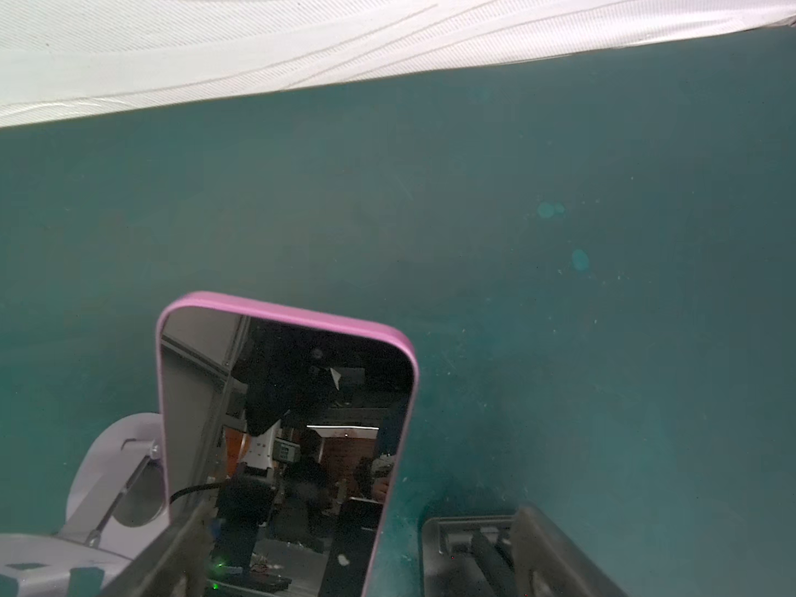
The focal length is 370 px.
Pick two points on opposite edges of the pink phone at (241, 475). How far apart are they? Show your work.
Actual span ≈ 7.1 cm
Opposite edges: (157, 460), (385, 502)
Span in the image = sqrt((385 - 157)^2 + (502 - 460)^2) = 232 px
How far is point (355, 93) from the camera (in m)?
0.306
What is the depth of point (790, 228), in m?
0.292
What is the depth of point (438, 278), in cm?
26.6
